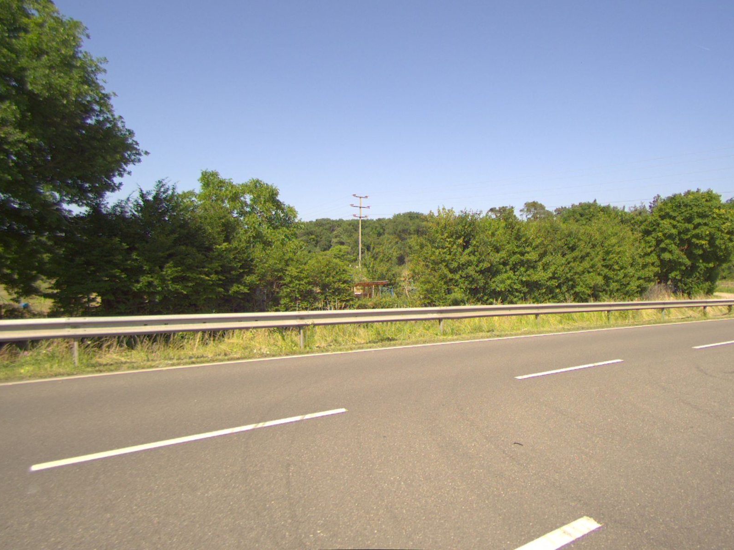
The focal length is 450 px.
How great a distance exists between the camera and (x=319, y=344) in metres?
9.63

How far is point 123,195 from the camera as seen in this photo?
17171 mm

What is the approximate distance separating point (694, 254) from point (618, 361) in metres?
38.9

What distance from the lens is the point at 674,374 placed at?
7.00 metres

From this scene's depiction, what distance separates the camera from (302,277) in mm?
20240

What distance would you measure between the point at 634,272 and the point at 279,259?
27.6 meters

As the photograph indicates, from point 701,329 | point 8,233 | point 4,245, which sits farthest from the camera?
point 4,245

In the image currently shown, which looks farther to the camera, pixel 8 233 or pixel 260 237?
pixel 260 237

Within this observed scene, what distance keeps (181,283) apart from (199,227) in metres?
2.98

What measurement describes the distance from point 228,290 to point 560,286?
21.4m

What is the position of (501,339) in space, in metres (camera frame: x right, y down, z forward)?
(3.18, 1.47, 10.63)

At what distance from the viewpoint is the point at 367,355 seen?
8.22 m

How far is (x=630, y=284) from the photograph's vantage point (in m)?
33.7

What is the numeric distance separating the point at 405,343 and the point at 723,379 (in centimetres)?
548

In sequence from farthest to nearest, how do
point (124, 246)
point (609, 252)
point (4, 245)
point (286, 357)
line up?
point (609, 252), point (4, 245), point (124, 246), point (286, 357)

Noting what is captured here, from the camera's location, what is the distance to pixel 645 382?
253 inches

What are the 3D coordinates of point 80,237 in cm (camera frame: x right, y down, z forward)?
(-1077, -134, 1717)

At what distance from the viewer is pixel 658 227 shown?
38652 millimetres

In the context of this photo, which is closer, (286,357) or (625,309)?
(286,357)

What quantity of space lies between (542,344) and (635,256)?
2875cm

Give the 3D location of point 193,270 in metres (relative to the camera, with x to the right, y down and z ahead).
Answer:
(-6.37, -0.16, 16.69)

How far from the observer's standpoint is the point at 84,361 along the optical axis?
733 cm

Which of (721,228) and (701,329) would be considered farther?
(721,228)
